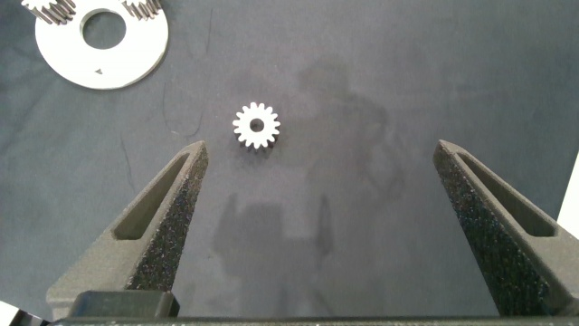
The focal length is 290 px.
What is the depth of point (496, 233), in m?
0.09
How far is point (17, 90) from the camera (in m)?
0.32
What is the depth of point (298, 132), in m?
0.35
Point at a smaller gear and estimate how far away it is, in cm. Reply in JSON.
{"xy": [256, 123], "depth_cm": 32.8}
